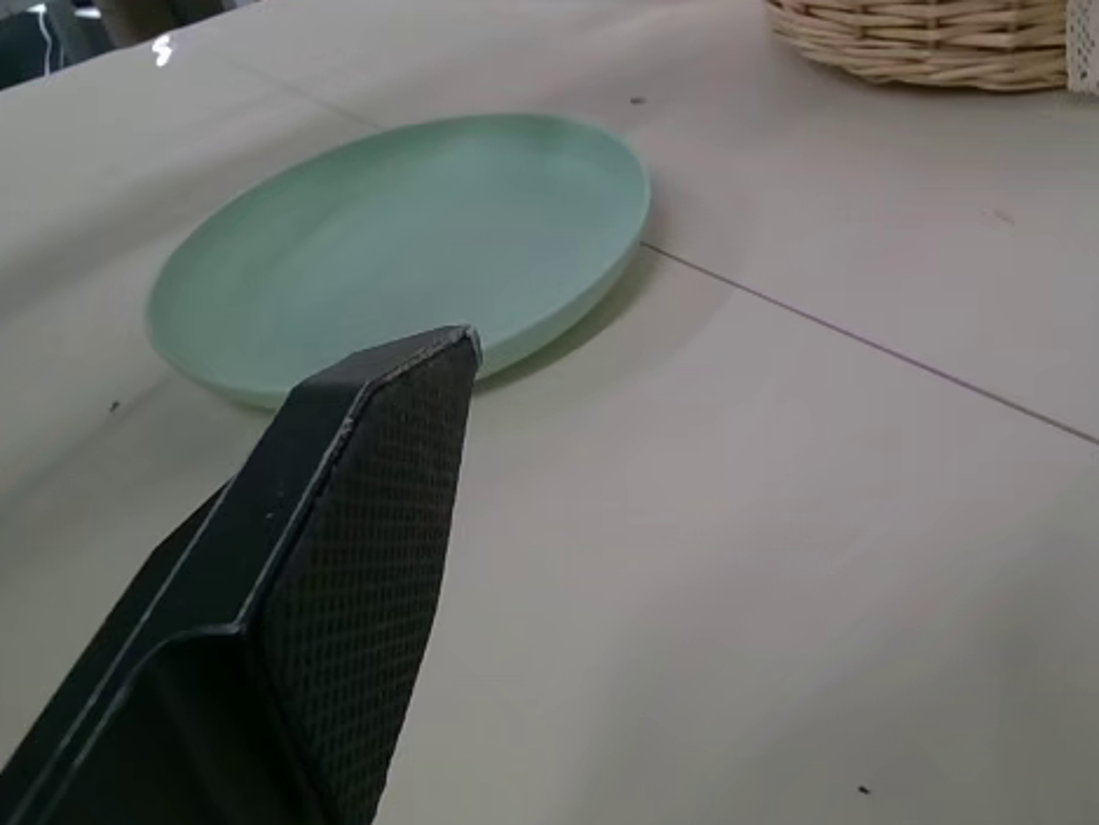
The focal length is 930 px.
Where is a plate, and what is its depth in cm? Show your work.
Location: (493, 223)
Opposite edges: (153, 294), (644, 221)
Span in pixels = √((644 − 153)² + (294 − 221)²) = 496 px
Physical span ≈ 18.6 cm
Distance = focal length × physical span ÷ span in pixels = 930 × 18.6 ÷ 496 = 34.9 cm
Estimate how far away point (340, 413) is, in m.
0.072
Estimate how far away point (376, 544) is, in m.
0.073
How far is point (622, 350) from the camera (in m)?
0.309
